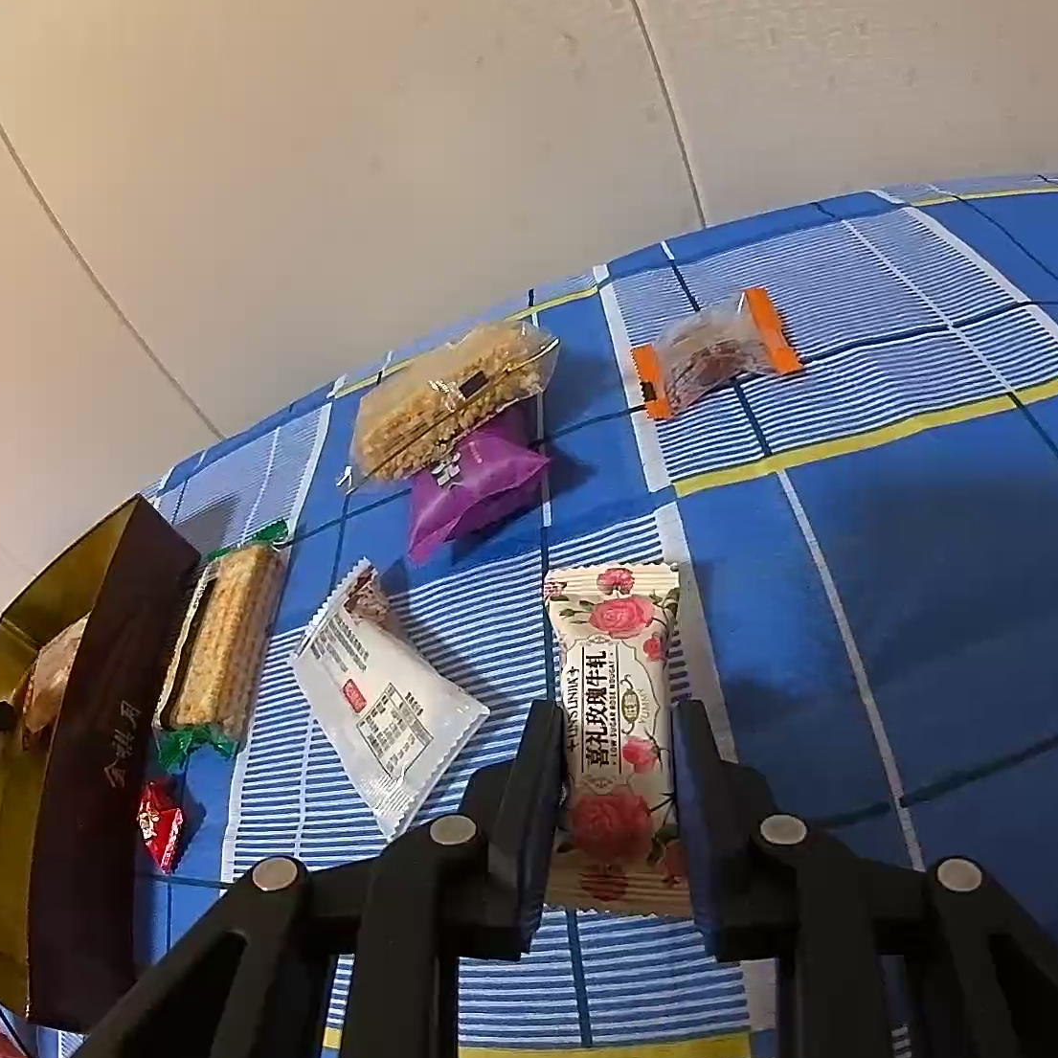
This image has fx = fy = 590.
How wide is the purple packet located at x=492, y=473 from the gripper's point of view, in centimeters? around 2.6 centimeters
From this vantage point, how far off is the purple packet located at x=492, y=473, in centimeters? around 18.2 centimeters
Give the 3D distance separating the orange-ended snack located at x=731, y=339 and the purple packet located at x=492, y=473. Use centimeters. around 9.4 centimeters
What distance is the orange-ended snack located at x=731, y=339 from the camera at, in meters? around 0.193 meters
